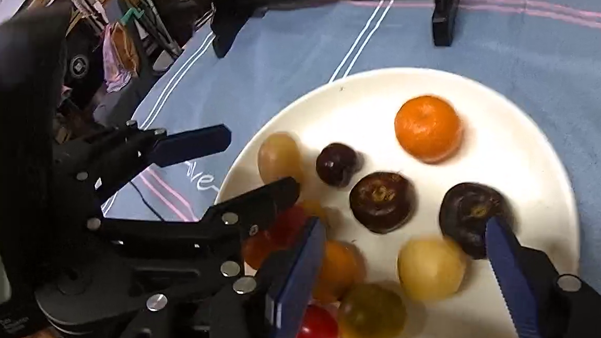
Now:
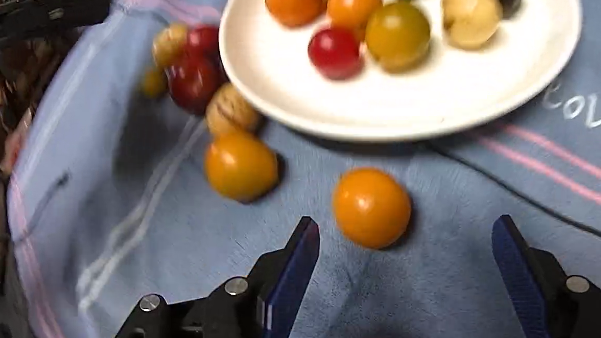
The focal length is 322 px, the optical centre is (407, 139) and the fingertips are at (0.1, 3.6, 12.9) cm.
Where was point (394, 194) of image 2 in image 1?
out of view
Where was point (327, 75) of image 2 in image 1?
out of view
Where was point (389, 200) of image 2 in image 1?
out of view
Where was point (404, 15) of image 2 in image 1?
[370, 314]
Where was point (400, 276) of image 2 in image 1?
out of view
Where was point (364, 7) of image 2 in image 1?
[337, 273]
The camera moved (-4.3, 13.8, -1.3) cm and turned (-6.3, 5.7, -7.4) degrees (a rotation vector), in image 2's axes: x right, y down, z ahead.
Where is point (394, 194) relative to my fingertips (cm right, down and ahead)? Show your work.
Same point in image 1: out of view, so can't triangulate
Depth by eye ≈ 13.7 cm
Right of the camera = (x − centre x) × depth ÷ focal length = (394 − 407) × 13.7 ÷ 322 = -0.6 cm
Down from the camera = (y − centre y) × depth ÷ focal length = (194 − 139) × 13.7 ÷ 322 = 2.3 cm
From the fingertips = (right, down, depth) − fingertips = (-0.6, 2.3, 13.7) − (0.1, 3.6, 12.9) = (-0.7, -1.3, 0.8) cm
Is that point where the fingertips would close? maybe
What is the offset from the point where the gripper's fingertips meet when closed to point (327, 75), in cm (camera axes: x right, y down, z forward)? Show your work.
Same point in image 1: out of view, so can't triangulate
Depth by eye ≈ 18.3 cm
Right of the camera ≈ -4.7 cm
Down from the camera ≈ -3.8 cm
From the fingertips = (right, down, depth) − fingertips = (-4.7, -3.8, 18.3) − (0.1, 3.6, 12.9) = (-4.8, -7.4, 5.4) cm
Is that point where the fingertips would close? no
